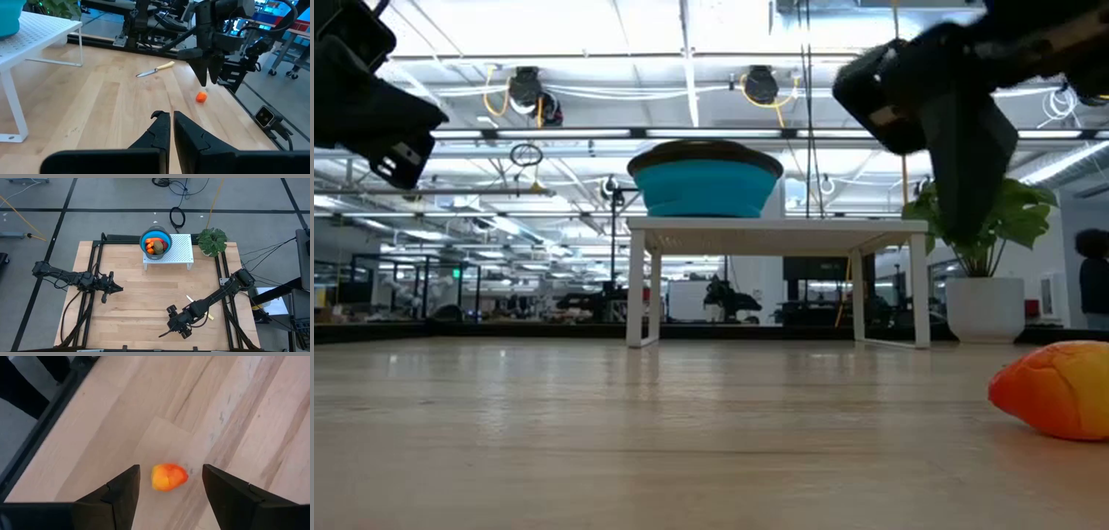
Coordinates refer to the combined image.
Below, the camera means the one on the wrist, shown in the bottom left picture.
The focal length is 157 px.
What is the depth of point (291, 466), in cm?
16.2
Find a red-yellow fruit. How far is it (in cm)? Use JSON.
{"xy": [169, 477], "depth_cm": 13.9}
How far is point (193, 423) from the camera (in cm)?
16.9
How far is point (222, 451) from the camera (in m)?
0.165
